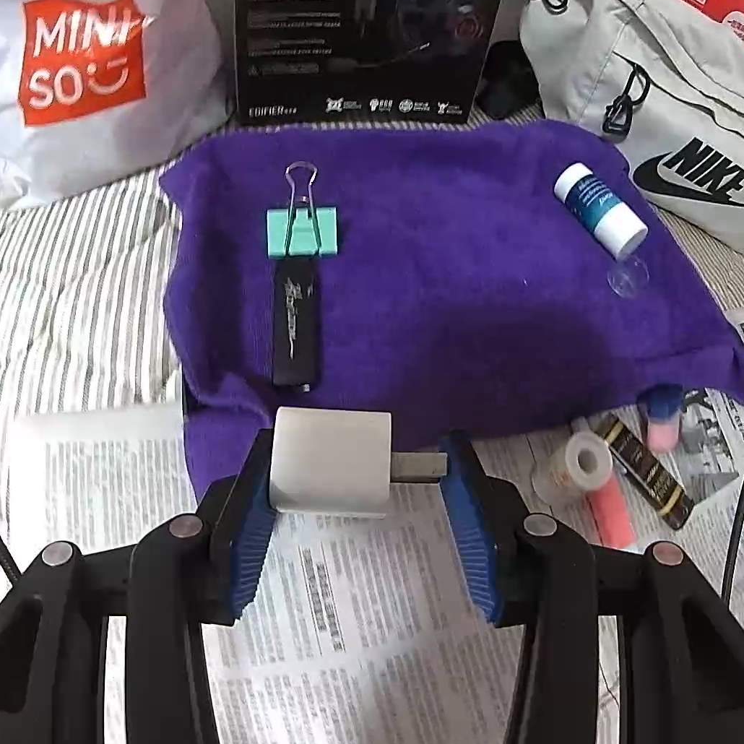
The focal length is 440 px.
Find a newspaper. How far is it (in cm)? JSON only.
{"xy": [369, 622], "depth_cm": 16.0}
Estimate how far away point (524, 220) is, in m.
0.30
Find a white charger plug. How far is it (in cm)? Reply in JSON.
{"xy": [333, 463], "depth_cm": 10.0}
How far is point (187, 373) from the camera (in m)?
0.17
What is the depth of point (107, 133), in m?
0.24
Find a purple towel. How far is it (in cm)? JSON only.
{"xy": [441, 275], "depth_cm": 26.3}
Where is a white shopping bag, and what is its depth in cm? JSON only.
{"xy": [73, 44], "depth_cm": 17.7}
